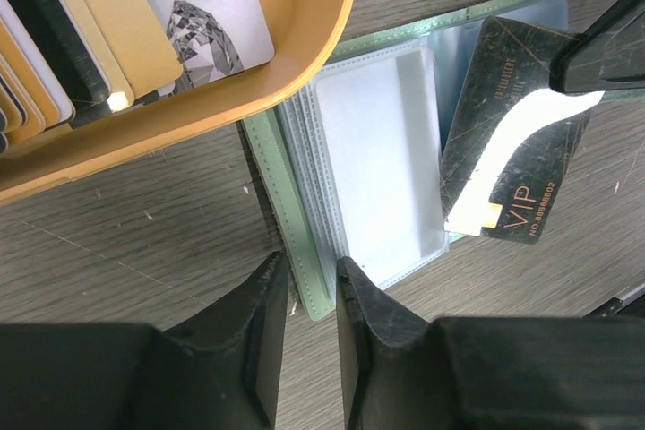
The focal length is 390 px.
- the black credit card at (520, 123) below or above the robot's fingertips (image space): above
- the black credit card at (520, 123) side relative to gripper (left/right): right
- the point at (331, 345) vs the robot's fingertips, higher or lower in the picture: lower
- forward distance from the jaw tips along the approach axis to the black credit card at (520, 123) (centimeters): 4.4
